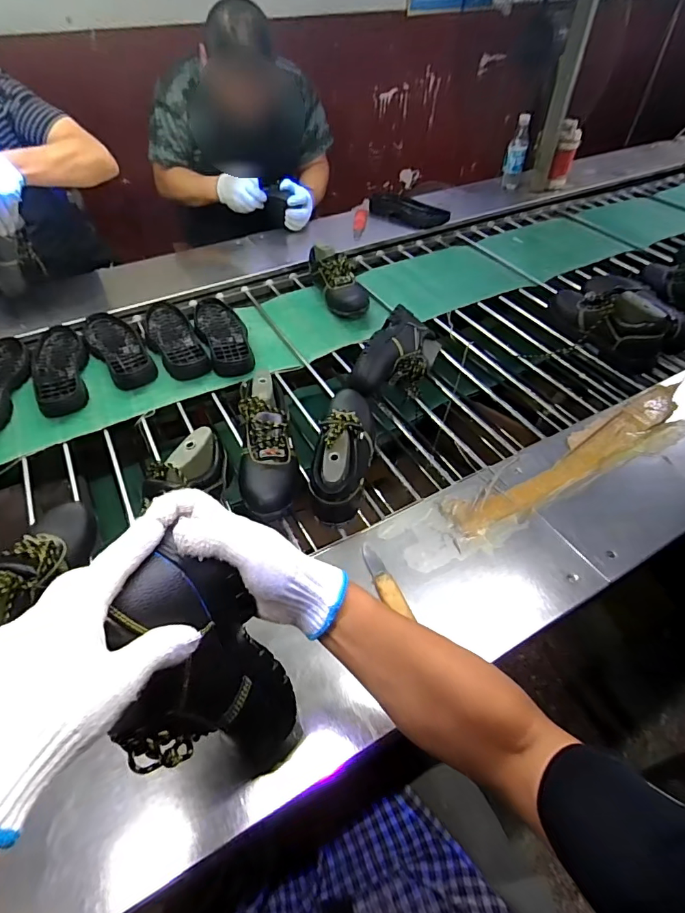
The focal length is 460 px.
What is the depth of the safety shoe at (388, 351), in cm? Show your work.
Edges: (425, 324), (364, 397)
Actual size across the view ≈ 19.2 cm
Size in pixels = sqrt((425 - 364)^2 + (397 - 324)^2) = 95 px
Distance = focal length * actual size / size in pixels = 460 * 19.2 / 95 = 93.0 cm
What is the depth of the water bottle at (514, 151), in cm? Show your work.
Edges: (525, 112), (508, 190)
Actual size across the view ≈ 26.3 cm
Size in pixels = sqrt((525 - 508)^2 + (190 - 112)^2) = 80 px
Distance = focal length * actual size / size in pixels = 460 * 26.3 / 80 = 151.2 cm
